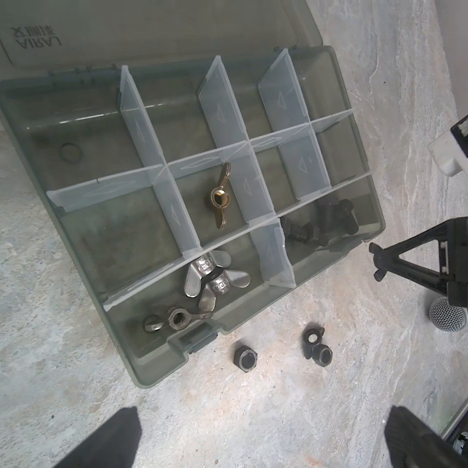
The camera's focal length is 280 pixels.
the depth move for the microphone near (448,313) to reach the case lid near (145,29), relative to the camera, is closer
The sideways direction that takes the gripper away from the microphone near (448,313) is left.
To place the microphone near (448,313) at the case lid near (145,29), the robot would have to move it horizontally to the left in the image.
